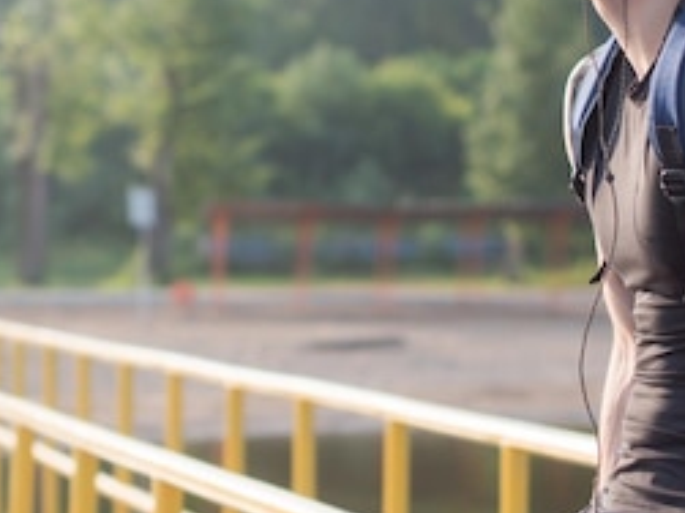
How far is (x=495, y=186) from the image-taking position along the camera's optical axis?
1943 inches

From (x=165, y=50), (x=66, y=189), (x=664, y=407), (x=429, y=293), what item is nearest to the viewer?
(x=664, y=407)

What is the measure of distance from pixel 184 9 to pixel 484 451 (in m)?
27.0

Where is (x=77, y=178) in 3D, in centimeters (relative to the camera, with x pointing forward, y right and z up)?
(5007, -537, 158)

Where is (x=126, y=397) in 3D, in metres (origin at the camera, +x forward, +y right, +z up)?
(9.07, -0.79, -0.52)

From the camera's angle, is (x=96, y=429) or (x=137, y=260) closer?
(x=96, y=429)

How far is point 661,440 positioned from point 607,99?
1.39ft

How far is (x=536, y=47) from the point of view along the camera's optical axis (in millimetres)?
48472

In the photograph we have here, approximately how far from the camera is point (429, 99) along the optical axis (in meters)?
57.3

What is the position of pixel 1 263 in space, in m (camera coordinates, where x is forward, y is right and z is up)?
(53.47, -7.39, -0.15)

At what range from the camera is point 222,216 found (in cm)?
3591

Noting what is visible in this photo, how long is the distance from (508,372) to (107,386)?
15.6ft

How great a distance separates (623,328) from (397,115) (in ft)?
179

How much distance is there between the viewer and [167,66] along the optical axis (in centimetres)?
4594

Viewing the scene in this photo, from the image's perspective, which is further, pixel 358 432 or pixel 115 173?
pixel 115 173

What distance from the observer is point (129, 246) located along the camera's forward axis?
54.8 m

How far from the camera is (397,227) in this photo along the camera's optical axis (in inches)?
1913

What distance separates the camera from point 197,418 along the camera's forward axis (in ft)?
70.7

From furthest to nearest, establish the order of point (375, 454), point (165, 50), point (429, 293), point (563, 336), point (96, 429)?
point (165, 50) → point (429, 293) → point (563, 336) → point (375, 454) → point (96, 429)

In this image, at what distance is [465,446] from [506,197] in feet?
95.2

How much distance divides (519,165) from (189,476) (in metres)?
44.9

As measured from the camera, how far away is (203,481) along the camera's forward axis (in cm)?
371

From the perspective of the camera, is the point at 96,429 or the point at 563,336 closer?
the point at 96,429
